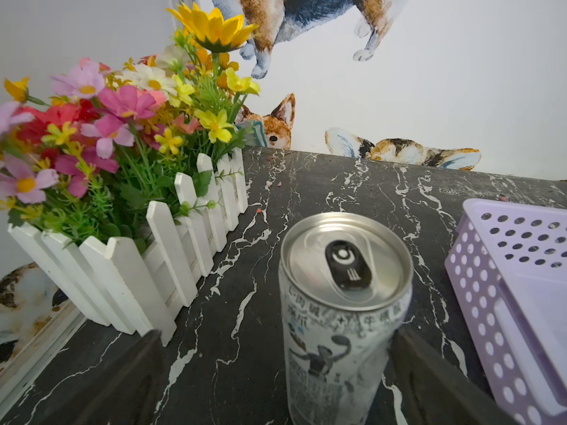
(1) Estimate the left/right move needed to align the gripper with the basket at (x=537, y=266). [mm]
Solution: right: 271 millimeters
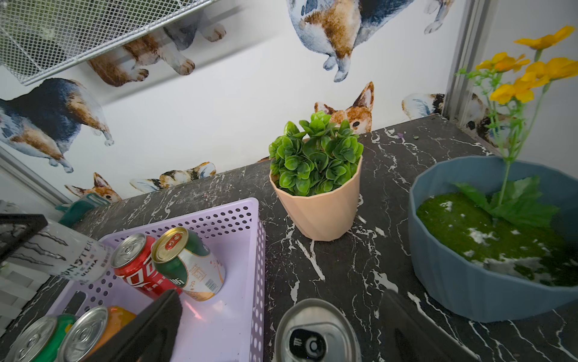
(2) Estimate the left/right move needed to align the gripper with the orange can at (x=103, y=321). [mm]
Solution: left: 205 millimeters
